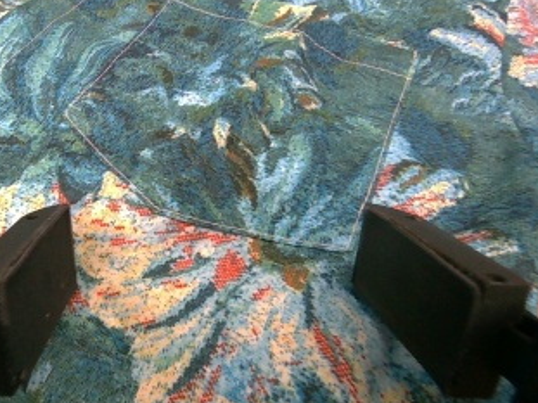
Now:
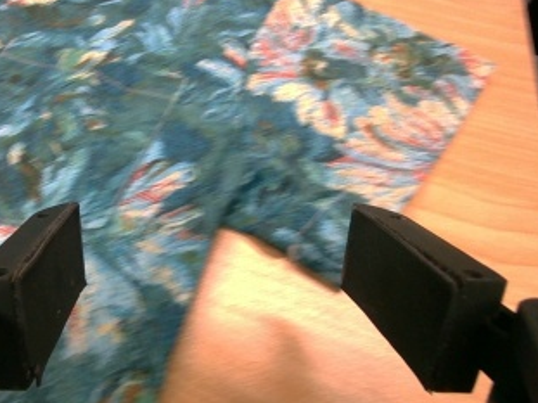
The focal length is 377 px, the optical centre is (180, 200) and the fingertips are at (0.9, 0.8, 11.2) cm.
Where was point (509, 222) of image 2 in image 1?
out of view
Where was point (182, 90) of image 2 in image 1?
[415, 67]
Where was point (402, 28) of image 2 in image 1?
out of view
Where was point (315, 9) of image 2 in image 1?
out of view
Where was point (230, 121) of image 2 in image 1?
[495, 119]
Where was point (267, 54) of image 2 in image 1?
[527, 29]
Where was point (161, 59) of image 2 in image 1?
[373, 23]
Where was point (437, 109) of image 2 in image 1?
out of view
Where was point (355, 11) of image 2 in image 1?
out of view
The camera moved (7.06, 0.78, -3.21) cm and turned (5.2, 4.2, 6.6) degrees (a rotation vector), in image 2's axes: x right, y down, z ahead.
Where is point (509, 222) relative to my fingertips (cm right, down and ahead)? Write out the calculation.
Match in image 1: out of view, so can't triangulate
Estimated depth ≈ 14.2 cm
Right of the camera ≈ 12.6 cm
Down from the camera ≈ 0.8 cm
Offset = (right, down, depth) - fingertips = (12.6, 0.8, 14.2) - (0.9, 0.8, 11.2) = (11.7, 0.0, 3.0) cm
Between the fingers? no
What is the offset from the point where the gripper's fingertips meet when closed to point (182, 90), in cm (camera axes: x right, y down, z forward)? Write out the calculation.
Match in image 1: (415, 67)
Lens distortion: small
With the camera's turn undone = (415, 67) rotated by (-5.2, -4.2, -6.6) degrees = (359, 86)
Shift in x = 359 - 182 = 177 px
Pixels from centre = 359 - 180 = 179 px
Depth = (focal length · move right - pixels from centre · move ahead) / shift = (377 · 7.06 - 179 · (-3.21)) / 177 = (2661.62 - (-574.59)) / 177 = 3236.21 / 177 = 18.3 cm
Right of the camera = (x - centre x) · depth / focal length = (182 - 180) · 18.3 / 377 = 0.1 cm
Down from the camera = (y - centre y) · depth / focal length = (90 - 200) · 18.3 / 377 = -5.3 cm
Offset = (right, down, depth) - fingertips = (0.1, -5.3, 18.3) - (0.9, 0.8, 11.2) = (-0.8, -6.1, 7.1) cm
Between the fingers? no
